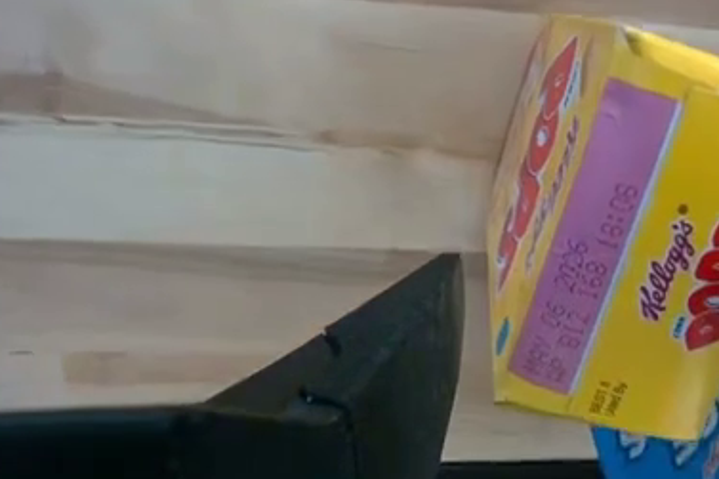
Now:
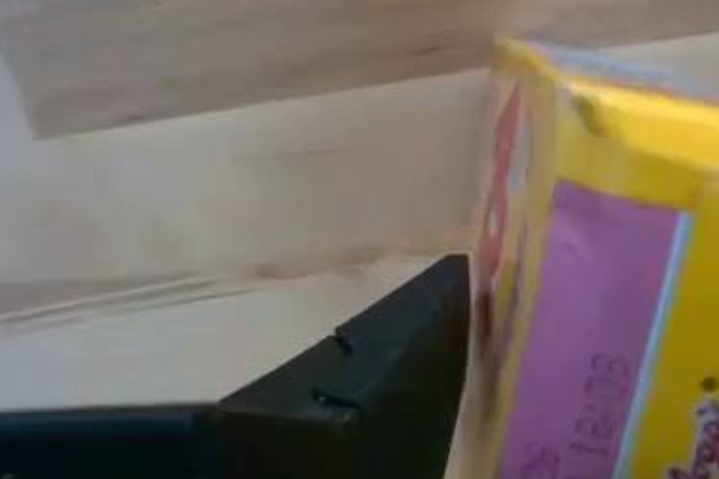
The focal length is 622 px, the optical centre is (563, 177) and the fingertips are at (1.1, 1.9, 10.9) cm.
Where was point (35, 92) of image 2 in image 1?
out of view
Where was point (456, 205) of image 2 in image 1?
[490, 121]
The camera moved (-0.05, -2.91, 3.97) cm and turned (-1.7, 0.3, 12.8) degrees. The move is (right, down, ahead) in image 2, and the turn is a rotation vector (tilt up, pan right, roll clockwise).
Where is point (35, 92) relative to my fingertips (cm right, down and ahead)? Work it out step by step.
In image 1: out of view, so can't triangulate
Depth ≈ 15.3 cm
Right of the camera ≈ -13.2 cm
Down from the camera ≈ -2.1 cm
Offset = (right, down, depth) - fingertips = (-13.2, -2.1, 15.3) - (1.1, 1.9, 10.9) = (-14.3, -4.0, 4.4) cm
Would the fingertips close on that exact spot? no
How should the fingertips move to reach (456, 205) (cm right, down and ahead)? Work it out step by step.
In image 1: (490, 121)
Lens distortion: small
Without the rotation = (490, 121) rotated by (1.7, -0.3, -12.8) degrees = (474, 120)
Disparity in y = 120 - 205 = -85 px
Pixels from centre = 120 - 177 = -57 px
Depth = (focal length · move down - pixels from centre · move ahead) / disparity = (622 · (-2.91) - (-57) · 3.97) / (-85) = (-1810.02 - (-226.29)) / (-85) = -1583.73 / (-85) = 18.6 cm
Right of the camera = (x - centre x) · depth / focal length = (456 - 563) · 18.6 / 622 = -3.2 cm
Down from the camera = (y - centre y) · depth / focal length = (205 - 177) · 18.6 / 622 = 0.8 cm
Offset = (right, down, depth) - fingertips = (-3.2, 0.8, 18.6) - (1.1, 1.9, 10.9) = (-4.3, -1.1, 7.7) cm
Would the fingertips close on that exact spot? no
